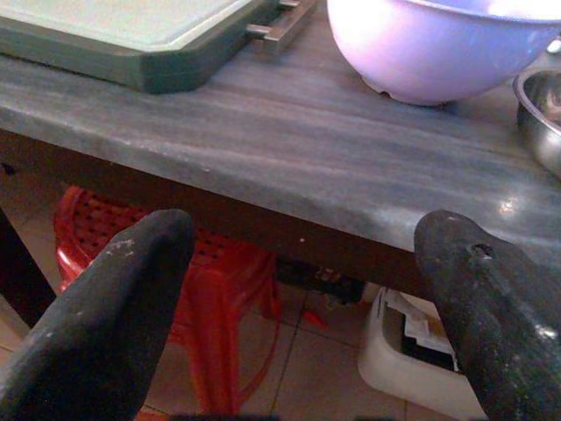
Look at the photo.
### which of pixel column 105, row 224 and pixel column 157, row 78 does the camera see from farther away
pixel column 105, row 224

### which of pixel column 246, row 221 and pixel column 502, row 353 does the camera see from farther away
pixel column 246, row 221

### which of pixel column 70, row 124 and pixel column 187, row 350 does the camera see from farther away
pixel column 187, row 350

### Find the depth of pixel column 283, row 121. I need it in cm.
20.6

